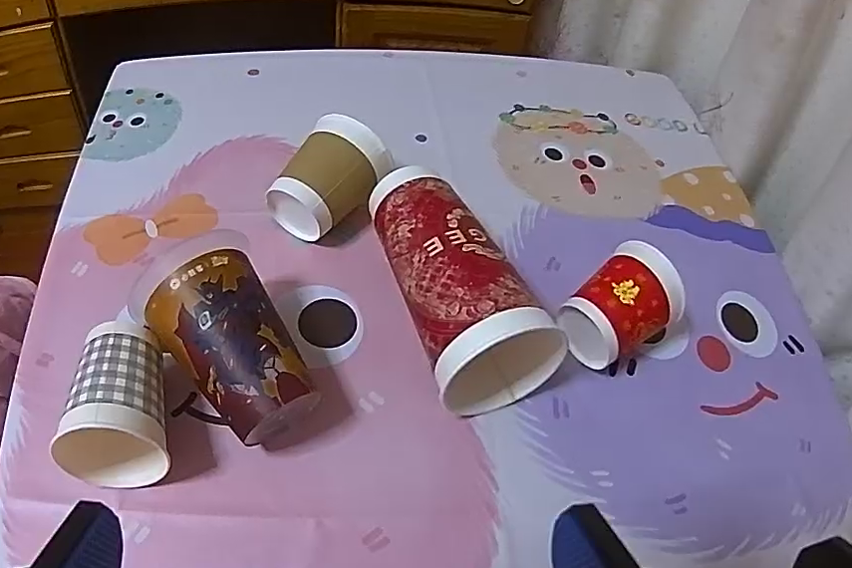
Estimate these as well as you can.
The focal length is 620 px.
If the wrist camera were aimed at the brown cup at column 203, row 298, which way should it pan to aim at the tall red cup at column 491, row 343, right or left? right
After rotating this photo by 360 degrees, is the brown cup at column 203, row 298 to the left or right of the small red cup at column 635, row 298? left
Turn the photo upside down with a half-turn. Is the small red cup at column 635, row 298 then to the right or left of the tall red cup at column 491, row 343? left
